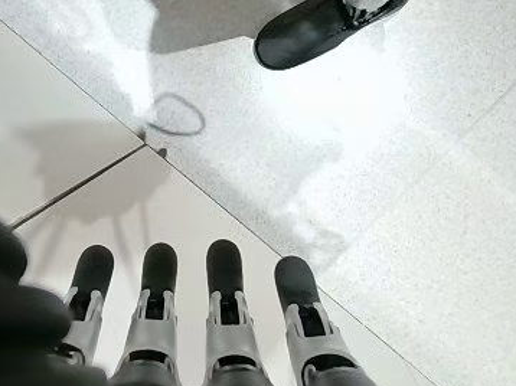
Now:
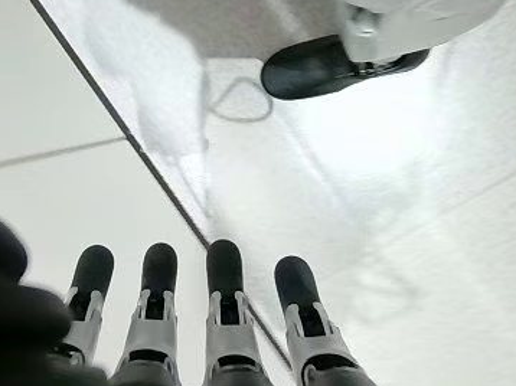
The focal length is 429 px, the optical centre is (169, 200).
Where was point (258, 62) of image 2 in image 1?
[248, 39]
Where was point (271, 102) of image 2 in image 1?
[268, 76]
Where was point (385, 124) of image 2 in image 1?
[385, 68]
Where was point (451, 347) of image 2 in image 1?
[499, 263]
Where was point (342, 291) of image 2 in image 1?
[383, 239]
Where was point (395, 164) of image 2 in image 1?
[404, 104]
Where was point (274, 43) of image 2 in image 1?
[260, 18]
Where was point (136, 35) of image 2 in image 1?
[122, 43]
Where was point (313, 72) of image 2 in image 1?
[306, 35]
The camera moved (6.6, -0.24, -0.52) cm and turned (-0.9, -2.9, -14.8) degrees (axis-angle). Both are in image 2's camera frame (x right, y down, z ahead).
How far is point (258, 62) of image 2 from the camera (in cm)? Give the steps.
In image 1: (248, 39)
Lens distortion: small
With the camera's turn undone = (248, 39) rotated by (0.9, 2.9, 14.8) degrees = (311, 58)
Shift in x = 311 - 258 = 53 px
Pixels from centre = 311 - 169 = 142 px
Depth = (focal length * move right - pixels from centre * move ahead) / shift = (429 * 6.6 - 142 * (-0.52)) / 53 = (2831.4 - (-73.84)) / 53 = 2905.24 / 53 = 54.8 cm
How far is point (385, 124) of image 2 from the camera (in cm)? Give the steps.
In image 1: (385, 68)
Lens distortion: small
With the camera's turn undone = (385, 68) rotated by (0.9, 2.9, 14.8) degrees = (442, 121)
Shift in x = 442 - 385 = 57 px
Pixels from centre = 442 - 169 = 273 px
Depth = (focal length * move right - pixels from centre * move ahead) / shift = (429 * 6.6 - 273 * (-0.52)) / 57 = (2831.4 - (-141.96)) / 57 = 2973.36 / 57 = 52.2 cm
